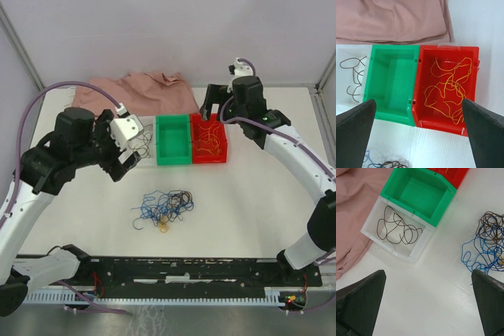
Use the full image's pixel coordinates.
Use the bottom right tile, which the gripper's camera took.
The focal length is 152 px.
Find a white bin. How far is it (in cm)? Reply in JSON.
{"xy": [395, 252], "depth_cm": 40.8}
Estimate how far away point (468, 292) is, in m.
0.421
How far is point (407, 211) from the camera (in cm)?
40.2
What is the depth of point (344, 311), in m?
0.077
